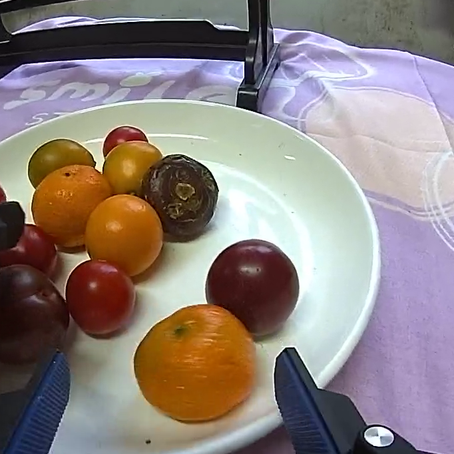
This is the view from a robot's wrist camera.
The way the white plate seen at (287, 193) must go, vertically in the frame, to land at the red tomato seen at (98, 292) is down.
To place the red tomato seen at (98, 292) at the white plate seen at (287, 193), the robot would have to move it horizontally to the right in the image.
